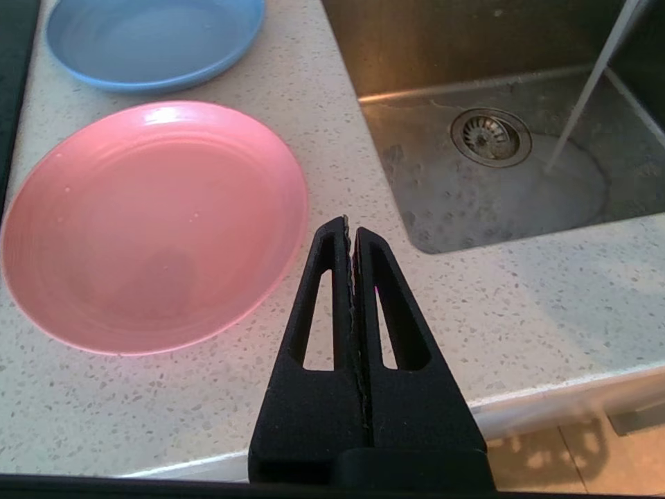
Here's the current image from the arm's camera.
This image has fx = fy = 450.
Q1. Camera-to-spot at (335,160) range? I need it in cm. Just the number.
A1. 35.6

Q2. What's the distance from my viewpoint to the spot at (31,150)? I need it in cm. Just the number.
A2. 34.3

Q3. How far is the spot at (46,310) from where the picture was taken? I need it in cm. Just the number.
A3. 25.9

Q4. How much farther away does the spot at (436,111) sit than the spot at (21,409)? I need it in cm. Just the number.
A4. 47.5

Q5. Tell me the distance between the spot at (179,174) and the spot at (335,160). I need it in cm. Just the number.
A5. 11.9

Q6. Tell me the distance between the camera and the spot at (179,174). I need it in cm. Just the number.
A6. 33.0

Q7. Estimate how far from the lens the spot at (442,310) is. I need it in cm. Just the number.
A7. 29.6

